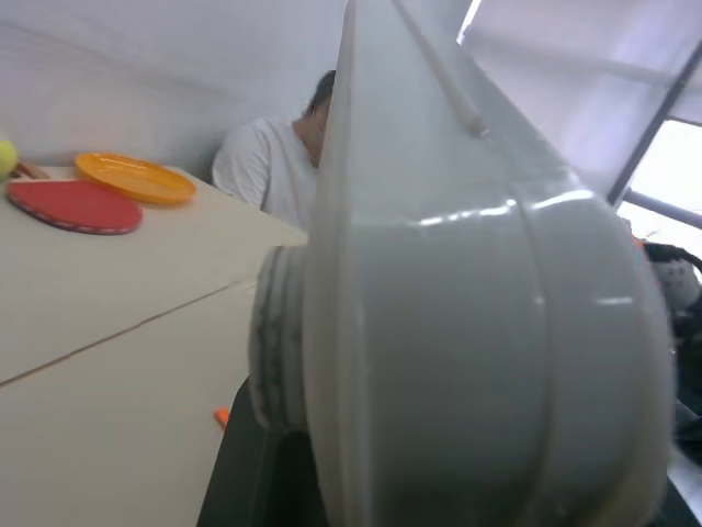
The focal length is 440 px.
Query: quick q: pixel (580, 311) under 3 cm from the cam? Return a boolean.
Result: false
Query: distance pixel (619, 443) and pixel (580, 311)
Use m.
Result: 0.015 m
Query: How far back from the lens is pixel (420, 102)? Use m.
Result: 0.067 m
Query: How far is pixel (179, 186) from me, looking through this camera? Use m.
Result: 0.806 m
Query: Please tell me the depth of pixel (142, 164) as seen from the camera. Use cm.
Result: 81.0 cm
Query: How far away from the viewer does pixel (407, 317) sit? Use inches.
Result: 1.9 in
